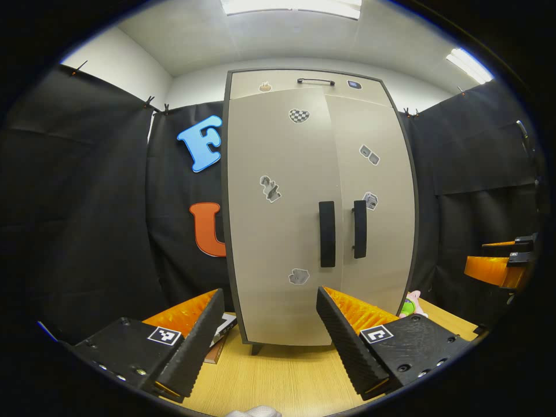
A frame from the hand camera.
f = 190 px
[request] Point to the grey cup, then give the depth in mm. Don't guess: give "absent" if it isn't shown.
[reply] absent
[request] depth from camera for the spot at pixel 414,205
[reply] Around 389 millimeters
[request] Find the tall cabinet and give the pixel. Don't guess: give "absent" if it isn't shown.
[reply] 310,202
[request] Compute the norm of the vector from the spot at pixel 230,230 to the spot at pixel 267,214.
[reply] Around 97 millimeters
